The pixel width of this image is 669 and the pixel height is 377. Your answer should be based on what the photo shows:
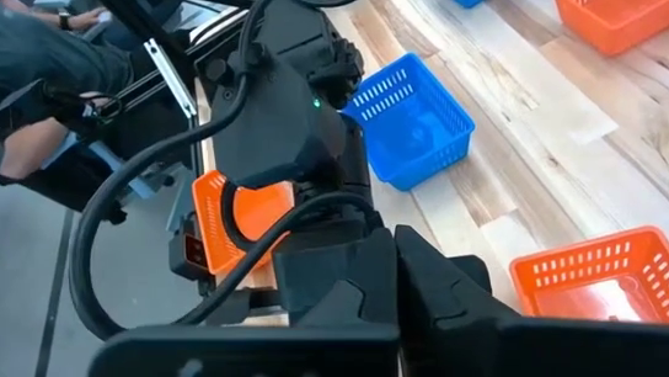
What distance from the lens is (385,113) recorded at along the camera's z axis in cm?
53.6

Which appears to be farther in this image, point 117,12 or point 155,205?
point 155,205

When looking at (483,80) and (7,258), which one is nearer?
(483,80)

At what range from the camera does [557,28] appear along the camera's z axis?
48.7cm

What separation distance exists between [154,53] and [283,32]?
54.6 cm

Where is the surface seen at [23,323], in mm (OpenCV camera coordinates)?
(-1594, 691, 2093)

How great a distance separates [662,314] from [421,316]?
0.338 m

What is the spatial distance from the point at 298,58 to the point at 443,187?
0.238 metres

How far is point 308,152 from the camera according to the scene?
0.201 meters

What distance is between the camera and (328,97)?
0.280 m

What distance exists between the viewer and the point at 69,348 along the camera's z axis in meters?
1.862

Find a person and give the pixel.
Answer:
(25, 64)

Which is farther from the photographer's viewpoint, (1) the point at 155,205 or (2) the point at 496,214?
(1) the point at 155,205

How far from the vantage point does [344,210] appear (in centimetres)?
23.7

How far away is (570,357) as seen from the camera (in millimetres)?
33

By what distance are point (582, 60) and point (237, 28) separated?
25.46 inches

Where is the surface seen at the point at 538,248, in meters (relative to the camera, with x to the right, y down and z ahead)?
(0.195, 0.057, 0.373)

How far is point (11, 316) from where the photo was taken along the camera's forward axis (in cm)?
217.4
